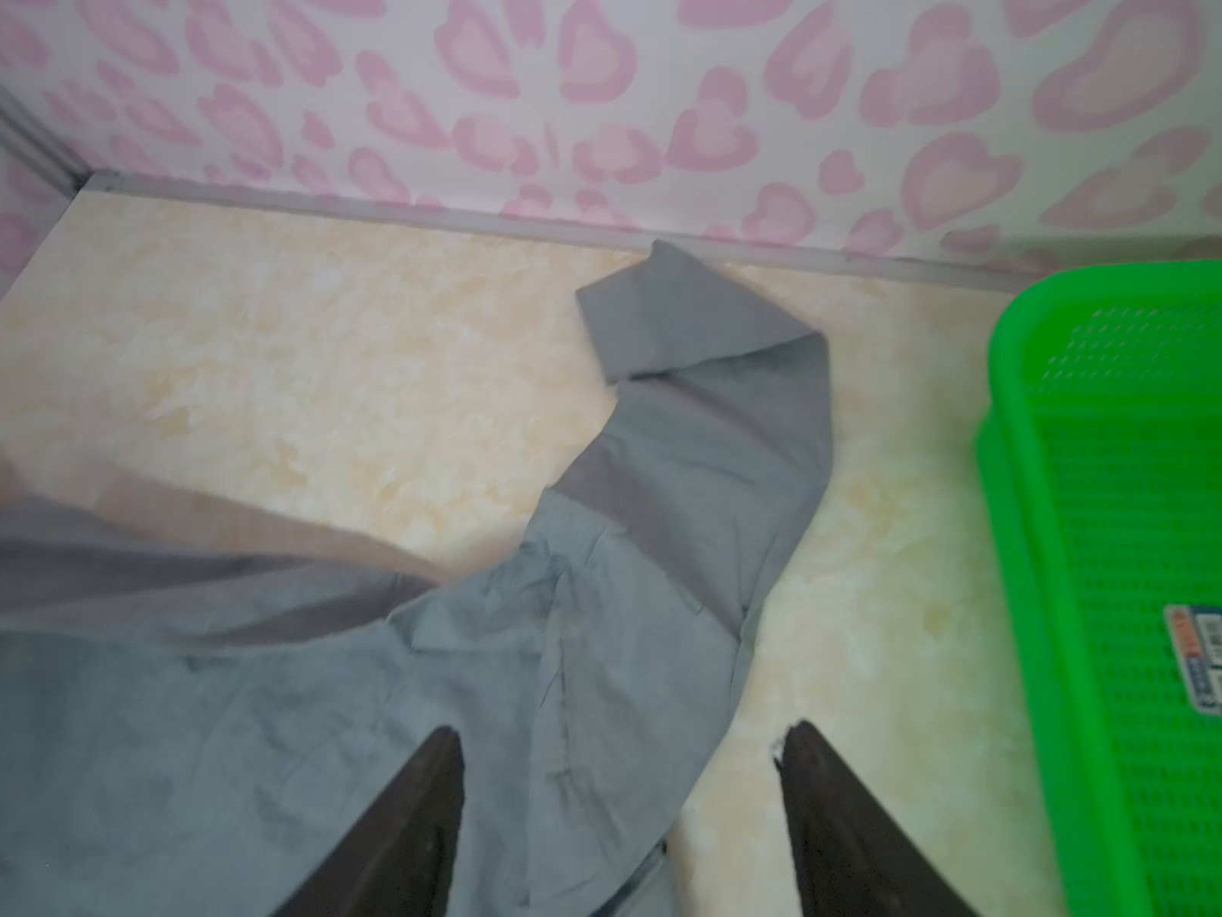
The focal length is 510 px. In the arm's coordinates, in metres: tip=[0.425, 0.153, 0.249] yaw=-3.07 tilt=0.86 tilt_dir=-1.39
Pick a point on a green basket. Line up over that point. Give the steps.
Green basket: pixel (1167, 441)
Spot straight below the gripper: (658, 703)
Offset right in the picture ≈ 0.332 m
Offset up in the picture ≈ 0.145 m
Picture right, in the arm's axes = (cos(yaw), sin(yaw)) = (cos(-3.07), sin(-3.07)) = (-0.997, -0.072)
Picture up, in the arm's axes = (-sin(yaw), cos(yaw)) = (0.072, -0.997)
Move = offset right * picture right + offset up * picture up = 0.332 * (-0.997, -0.072) + 0.145 * (0.072, -0.997) = (-0.321, -0.168) m
Goal = tip + move = (0.425, 0.153) + (-0.321, -0.168) = (0.104, -0.015) m
Length of the move = sqrt((-0.321)^2 + (-0.168)^2) = 0.362 m
Already lined up (within 0.02 m)? 0.362 >= 0.02, so no
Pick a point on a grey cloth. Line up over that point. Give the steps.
Grey cloth: pixel (169, 711)
Spot straight below the gripper: (658, 703)
Offset right in the picture ≈ -0.332 m
Offset up in the picture ≈ -0.005 m
Picture right, in the arm's axes = (cos(yaw), sin(yaw)) = (cos(-3.07), sin(-3.07)) = (-0.997, -0.072)
Picture up, in the arm's axes = (-sin(yaw), cos(yaw)) = (0.072, -0.997)
Move = offset right * picture right + offset up * picture up = -0.332 * (-0.997, -0.072) + (-0.005) * (0.072, -0.997) = (0.331, 0.029) m
Goal = tip + move = (0.425, 0.153) + (0.331, 0.029) = (0.756, 0.182) m
Length of the move = sqrt(0.331^2 + 0.029^2) = 0.332 m
Already lined up (within 0.02 m)? 0.332 >= 0.02, so no
